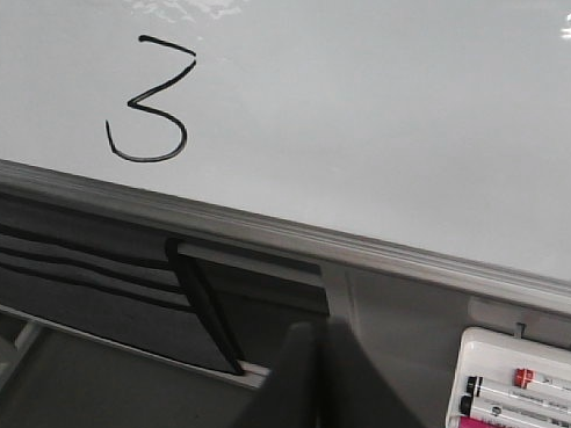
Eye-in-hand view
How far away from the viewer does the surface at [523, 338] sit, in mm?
420
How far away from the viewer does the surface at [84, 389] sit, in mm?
1217
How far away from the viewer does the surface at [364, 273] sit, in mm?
336
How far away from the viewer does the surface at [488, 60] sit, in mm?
273
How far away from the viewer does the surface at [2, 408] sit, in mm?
1207
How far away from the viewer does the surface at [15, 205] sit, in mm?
537
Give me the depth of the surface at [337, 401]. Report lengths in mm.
84
